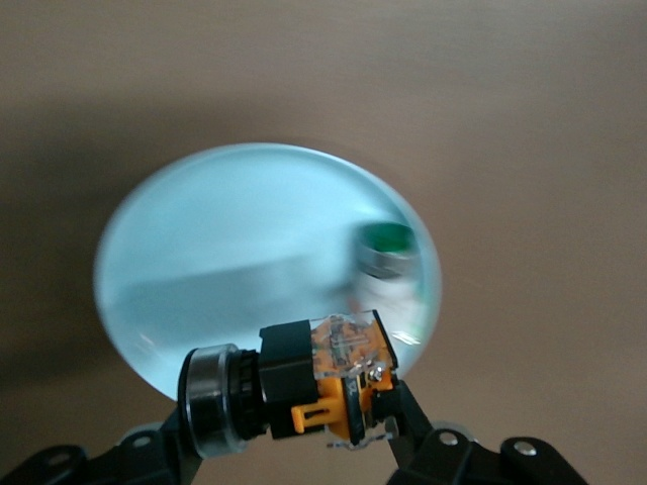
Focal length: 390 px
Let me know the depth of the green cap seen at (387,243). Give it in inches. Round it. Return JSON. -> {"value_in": 8}
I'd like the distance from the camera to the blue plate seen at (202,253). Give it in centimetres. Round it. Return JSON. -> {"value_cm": 22}
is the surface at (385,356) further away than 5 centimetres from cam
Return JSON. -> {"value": true}
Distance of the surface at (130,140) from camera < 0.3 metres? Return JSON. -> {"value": true}
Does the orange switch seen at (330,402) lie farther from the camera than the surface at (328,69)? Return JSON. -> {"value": false}
